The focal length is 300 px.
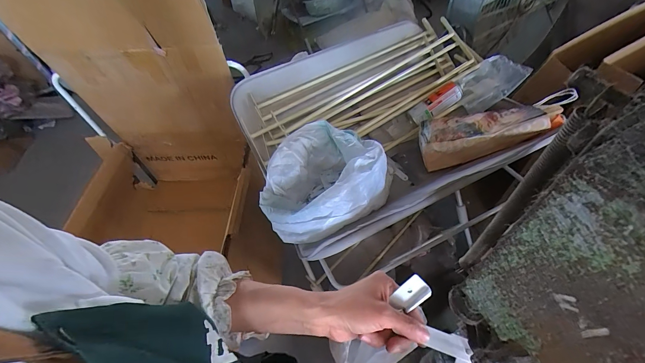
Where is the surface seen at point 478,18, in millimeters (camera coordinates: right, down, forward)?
(725, -762, 1377)

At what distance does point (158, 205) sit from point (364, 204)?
1.355 metres

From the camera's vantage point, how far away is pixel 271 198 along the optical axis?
2.258 feet

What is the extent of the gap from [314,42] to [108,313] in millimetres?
2612

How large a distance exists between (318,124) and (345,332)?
1.643ft

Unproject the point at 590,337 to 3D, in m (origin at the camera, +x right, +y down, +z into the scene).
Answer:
(0.097, 0.057, 0.107)

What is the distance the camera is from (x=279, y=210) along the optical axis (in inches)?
25.43

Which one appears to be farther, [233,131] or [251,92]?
[233,131]

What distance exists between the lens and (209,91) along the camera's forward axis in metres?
1.169

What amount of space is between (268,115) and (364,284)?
72.1 cm

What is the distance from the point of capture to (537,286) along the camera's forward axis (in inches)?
4.72

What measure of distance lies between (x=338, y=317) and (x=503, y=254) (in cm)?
21.5

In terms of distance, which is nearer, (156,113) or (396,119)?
(396,119)

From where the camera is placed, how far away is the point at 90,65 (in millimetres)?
1049

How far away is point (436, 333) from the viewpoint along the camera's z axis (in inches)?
12.42

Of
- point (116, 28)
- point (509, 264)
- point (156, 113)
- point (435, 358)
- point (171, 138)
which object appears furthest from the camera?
point (171, 138)

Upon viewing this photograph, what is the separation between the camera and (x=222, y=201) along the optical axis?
1545 millimetres

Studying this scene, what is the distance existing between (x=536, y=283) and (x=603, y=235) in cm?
4.2

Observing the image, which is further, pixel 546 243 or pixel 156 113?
pixel 156 113

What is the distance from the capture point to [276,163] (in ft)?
2.227

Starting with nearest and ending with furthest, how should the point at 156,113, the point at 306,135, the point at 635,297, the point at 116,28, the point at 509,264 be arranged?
the point at 635,297 < the point at 509,264 < the point at 306,135 < the point at 116,28 < the point at 156,113

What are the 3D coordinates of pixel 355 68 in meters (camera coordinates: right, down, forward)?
(0.112, -0.383, 1.002)

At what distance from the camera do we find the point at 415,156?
2.851 feet
